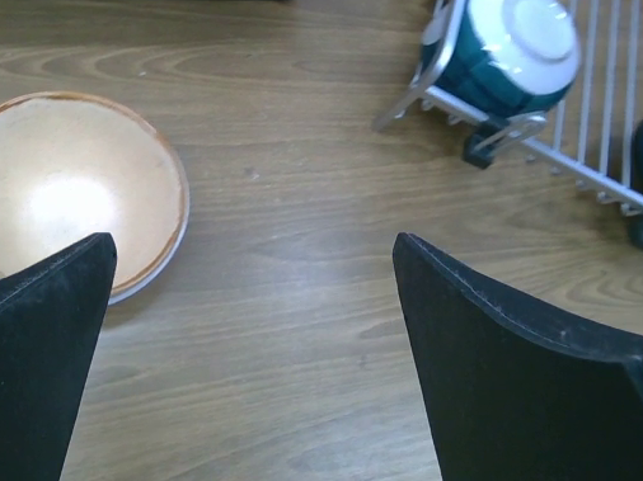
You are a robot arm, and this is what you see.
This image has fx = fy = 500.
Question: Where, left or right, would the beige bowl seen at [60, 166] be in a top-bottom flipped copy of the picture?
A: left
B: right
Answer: A

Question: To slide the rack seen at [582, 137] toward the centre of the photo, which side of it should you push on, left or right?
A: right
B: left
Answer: A

